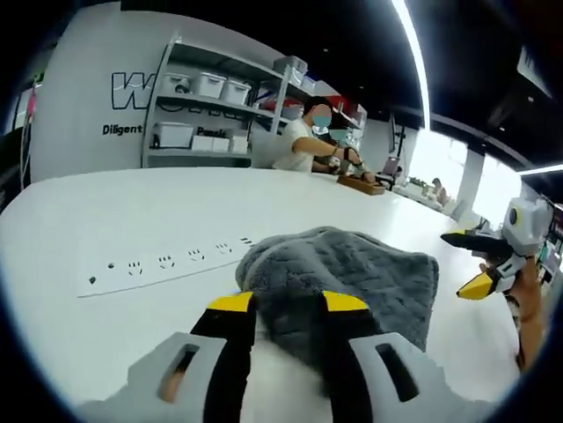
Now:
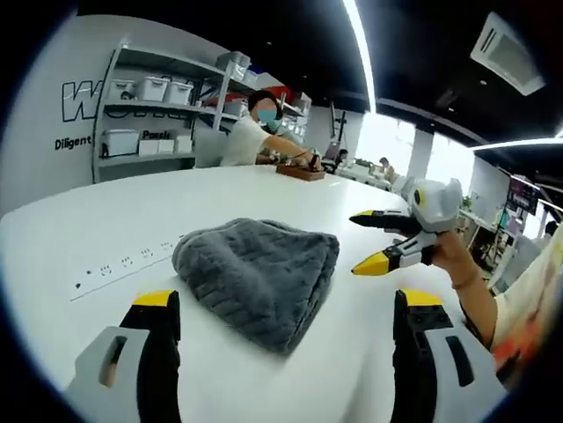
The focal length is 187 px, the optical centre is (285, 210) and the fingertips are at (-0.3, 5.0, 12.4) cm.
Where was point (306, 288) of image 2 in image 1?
[425, 325]
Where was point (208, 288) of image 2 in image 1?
[298, 322]
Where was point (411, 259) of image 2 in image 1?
[507, 282]
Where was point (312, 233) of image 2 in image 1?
[414, 254]
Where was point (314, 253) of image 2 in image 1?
[425, 279]
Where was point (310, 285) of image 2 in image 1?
[427, 321]
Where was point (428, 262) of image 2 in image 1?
[509, 290]
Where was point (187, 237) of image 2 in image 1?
[265, 244]
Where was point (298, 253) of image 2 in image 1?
[403, 277]
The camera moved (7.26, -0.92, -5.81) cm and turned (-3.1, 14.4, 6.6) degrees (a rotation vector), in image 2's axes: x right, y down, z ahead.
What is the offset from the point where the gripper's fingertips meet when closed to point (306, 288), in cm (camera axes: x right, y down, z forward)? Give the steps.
Same point in image 1: (425, 325)
Lens distortion: too large to triangulate
Depth: about 18.8 cm
Right of the camera: about 2.3 cm
Down from the camera: about 8.4 cm
From the fingertips = (right, down, depth) - fingertips = (2.3, 8.4, 18.8) - (-0.3, 5.0, 12.4) = (2.6, 3.4, 6.4) cm
Is that point where the fingertips would close? no
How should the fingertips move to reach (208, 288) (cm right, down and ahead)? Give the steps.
Same point in image 1: (298, 322)
Lens distortion: too large to triangulate
Depth: about 18.3 cm
Right of the camera: about -8.5 cm
Down from the camera: about 8.7 cm
From the fingertips = (right, down, depth) - fingertips = (-8.5, 8.7, 18.3) - (-0.3, 5.0, 12.4) = (-8.2, 3.7, 5.9) cm
Is that point where the fingertips would close? no
